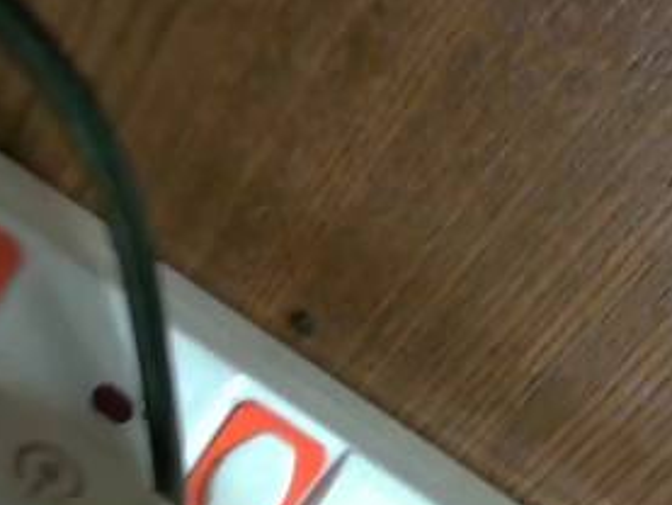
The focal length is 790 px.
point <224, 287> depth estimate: 0.134m.
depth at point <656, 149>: 0.123m.
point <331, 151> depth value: 0.128m.
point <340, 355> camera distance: 0.136m.
